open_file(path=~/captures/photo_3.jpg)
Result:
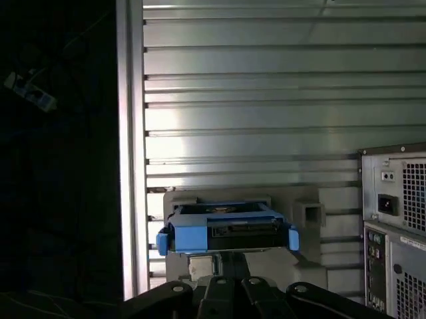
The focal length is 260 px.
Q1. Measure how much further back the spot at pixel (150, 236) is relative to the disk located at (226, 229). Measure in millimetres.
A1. approx. 151 mm

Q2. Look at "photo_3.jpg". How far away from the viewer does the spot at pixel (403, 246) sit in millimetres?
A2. approx. 293 mm

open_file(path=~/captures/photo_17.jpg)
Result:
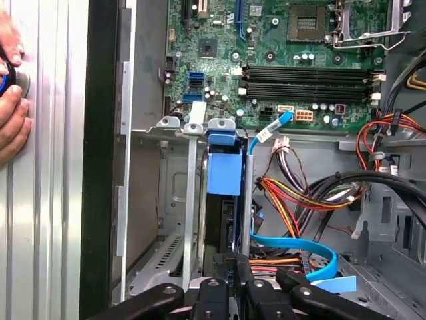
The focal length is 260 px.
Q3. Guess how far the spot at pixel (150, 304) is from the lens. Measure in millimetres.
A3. approx. 94 mm

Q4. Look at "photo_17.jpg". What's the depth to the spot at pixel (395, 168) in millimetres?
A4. approx. 261 mm

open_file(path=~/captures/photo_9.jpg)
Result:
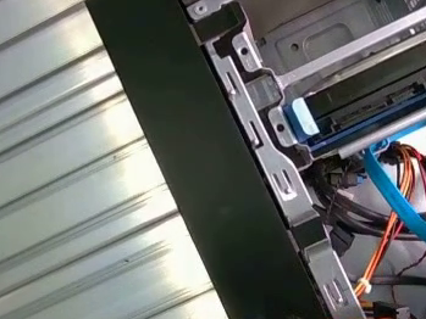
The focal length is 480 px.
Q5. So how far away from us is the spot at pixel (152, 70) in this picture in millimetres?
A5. approx. 198 mm

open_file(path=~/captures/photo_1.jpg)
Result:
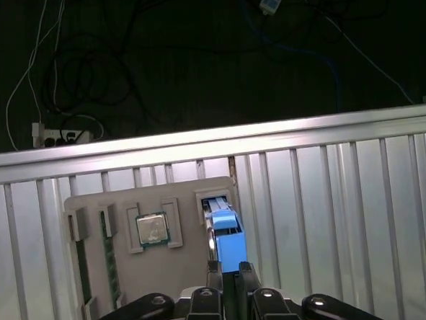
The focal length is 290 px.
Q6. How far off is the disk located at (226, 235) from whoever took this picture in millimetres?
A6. approx. 199 mm

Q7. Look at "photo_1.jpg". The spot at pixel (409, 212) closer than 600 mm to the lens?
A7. yes

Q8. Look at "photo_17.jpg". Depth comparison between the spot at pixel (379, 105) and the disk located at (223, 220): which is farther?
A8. the spot at pixel (379, 105)

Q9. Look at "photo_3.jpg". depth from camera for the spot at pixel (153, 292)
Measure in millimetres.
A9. approx. 104 mm

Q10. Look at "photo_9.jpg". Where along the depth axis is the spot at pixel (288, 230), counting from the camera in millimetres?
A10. approx. 191 mm

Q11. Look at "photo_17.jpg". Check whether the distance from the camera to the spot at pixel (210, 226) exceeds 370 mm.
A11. no

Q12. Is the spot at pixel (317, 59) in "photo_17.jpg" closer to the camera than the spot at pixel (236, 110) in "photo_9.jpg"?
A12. no

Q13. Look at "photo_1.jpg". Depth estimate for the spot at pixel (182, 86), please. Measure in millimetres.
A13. approx. 1180 mm

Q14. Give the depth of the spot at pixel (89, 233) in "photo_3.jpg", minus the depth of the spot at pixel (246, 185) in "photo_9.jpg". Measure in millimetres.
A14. 985 mm

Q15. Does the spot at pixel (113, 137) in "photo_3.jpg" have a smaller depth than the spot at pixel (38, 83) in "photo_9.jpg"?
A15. no

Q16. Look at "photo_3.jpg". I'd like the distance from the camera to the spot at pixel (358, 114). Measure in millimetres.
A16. approx. 379 mm

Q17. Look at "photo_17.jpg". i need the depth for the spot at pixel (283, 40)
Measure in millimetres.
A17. approx. 304 mm

